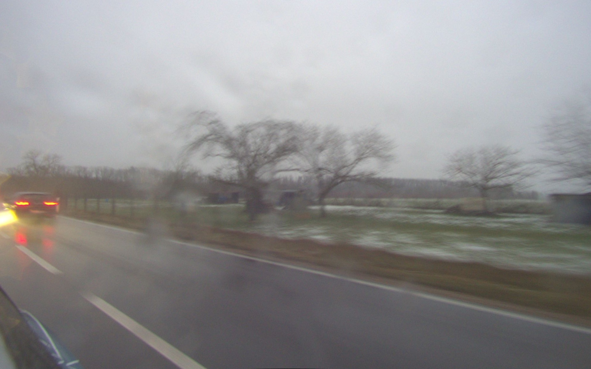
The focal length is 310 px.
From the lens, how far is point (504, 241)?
15.0 m

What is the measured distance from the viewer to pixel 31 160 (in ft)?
223

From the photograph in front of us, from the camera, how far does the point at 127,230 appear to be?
13.3 metres

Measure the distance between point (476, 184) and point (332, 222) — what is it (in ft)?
67.9

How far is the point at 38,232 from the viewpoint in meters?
10.8

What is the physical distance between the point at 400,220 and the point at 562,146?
1271 cm

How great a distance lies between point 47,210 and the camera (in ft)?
43.9

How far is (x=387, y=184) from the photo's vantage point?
85.7 feet

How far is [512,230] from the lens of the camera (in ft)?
66.0

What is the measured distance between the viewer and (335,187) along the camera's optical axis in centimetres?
2871

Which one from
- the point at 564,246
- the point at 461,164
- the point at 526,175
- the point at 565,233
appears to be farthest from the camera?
the point at 461,164

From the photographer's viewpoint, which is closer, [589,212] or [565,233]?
[565,233]

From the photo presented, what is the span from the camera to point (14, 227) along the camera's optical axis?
12678 mm

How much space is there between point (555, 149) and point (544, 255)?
11.7 meters

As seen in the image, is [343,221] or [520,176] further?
[520,176]

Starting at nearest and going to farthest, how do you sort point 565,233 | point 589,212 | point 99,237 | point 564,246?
point 99,237 → point 564,246 → point 565,233 → point 589,212

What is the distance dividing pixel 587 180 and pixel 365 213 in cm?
2066

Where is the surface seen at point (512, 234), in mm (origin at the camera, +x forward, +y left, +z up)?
(17751, -12839, -2879)

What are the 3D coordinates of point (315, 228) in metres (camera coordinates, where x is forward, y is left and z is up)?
(20.00, -1.62, -2.84)

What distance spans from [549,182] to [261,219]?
2054 cm

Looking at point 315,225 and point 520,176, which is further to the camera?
point 520,176

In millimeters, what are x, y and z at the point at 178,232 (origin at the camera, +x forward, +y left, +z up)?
(13682, 4998, -2141)

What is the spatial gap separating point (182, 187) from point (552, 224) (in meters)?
69.2
